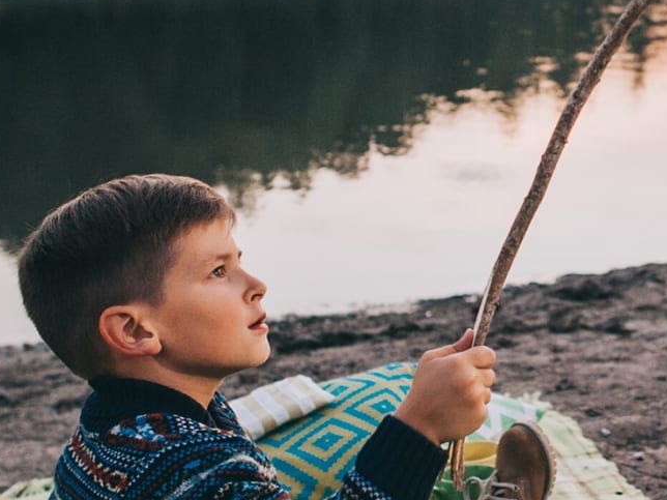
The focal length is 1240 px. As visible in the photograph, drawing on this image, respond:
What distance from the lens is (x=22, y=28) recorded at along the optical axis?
29375 millimetres

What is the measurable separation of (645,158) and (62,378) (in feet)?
25.3

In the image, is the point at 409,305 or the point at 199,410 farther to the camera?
the point at 409,305

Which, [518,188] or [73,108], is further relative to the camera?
[73,108]

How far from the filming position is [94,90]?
18.9 meters

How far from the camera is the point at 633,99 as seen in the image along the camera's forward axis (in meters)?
17.0

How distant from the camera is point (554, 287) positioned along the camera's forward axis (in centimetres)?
804

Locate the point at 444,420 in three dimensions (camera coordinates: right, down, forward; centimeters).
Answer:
(21, 32, 234)

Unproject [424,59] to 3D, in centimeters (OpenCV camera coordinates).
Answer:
(163, -343, 2221)

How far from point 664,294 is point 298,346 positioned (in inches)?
90.5

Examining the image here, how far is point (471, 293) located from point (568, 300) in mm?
863

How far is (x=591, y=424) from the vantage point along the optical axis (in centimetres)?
530

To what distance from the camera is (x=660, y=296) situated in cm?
756

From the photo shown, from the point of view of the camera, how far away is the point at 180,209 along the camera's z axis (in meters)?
2.52

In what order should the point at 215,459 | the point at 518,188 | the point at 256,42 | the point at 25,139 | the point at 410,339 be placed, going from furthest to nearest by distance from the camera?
the point at 256,42 > the point at 25,139 > the point at 518,188 > the point at 410,339 > the point at 215,459

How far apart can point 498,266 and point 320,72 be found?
707 inches

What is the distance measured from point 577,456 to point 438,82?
48.7ft

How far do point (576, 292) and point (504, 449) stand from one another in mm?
4167

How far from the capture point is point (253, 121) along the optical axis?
1600 cm

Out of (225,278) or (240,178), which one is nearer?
(225,278)

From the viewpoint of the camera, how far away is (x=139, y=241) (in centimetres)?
251

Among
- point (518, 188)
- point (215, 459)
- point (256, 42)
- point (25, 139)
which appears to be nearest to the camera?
point (215, 459)

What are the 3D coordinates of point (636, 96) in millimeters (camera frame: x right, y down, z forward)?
(4330, -2205, 17299)
